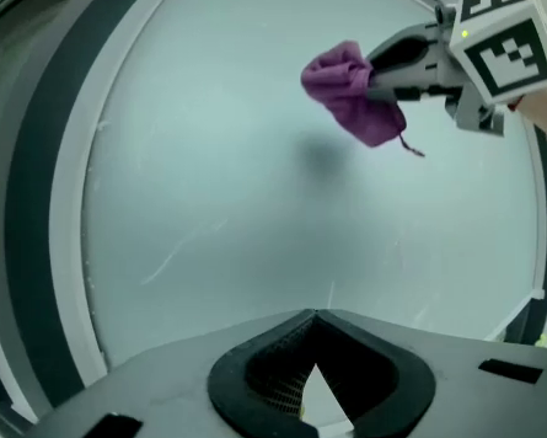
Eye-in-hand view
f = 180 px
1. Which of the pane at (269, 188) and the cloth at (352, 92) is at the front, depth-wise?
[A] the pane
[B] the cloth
[B]
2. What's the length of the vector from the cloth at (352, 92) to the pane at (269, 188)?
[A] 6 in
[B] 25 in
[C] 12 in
[A]
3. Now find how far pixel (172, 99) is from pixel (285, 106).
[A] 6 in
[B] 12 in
[A]
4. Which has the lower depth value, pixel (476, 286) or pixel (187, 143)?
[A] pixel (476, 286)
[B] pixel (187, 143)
[B]
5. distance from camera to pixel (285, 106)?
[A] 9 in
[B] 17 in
[A]
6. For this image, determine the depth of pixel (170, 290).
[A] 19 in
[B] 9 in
[B]
